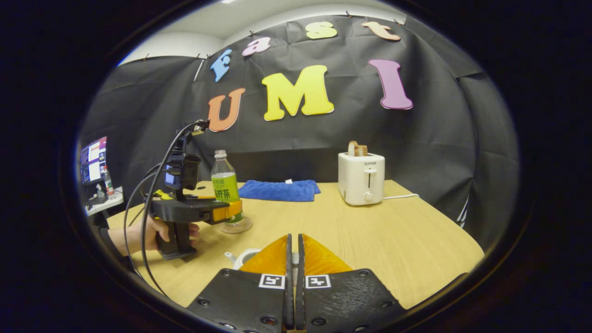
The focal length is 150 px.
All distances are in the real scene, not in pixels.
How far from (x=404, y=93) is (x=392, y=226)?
24.71 inches

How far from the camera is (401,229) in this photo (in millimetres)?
272

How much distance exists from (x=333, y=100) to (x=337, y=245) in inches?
25.92

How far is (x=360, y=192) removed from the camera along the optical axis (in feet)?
1.389

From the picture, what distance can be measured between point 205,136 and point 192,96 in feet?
1.918

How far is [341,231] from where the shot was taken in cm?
31.9

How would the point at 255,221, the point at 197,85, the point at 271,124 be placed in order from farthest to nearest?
the point at 197,85
the point at 271,124
the point at 255,221

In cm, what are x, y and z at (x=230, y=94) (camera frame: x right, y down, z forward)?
(-42.7, -66.3, 81.0)

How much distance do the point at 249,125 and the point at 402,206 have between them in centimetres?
84.6

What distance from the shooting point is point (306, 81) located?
0.612 meters

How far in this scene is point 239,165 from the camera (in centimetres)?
87.2

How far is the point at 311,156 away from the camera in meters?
0.714

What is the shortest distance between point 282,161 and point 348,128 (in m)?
0.374

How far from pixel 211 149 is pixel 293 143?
0.615 m

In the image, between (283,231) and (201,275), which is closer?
(201,275)

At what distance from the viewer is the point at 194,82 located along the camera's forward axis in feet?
3.059

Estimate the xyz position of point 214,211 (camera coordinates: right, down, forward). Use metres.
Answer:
(-0.135, 0.059, 0.231)

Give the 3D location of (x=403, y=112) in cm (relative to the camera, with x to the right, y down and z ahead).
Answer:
(48.5, -34.2, 47.5)

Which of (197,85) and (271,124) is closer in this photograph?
(271,124)

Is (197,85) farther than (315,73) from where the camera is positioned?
Yes

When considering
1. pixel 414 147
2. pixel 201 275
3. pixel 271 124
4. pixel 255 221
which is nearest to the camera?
pixel 201 275

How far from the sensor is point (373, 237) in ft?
0.884

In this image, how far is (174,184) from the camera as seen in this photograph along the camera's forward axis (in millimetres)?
193
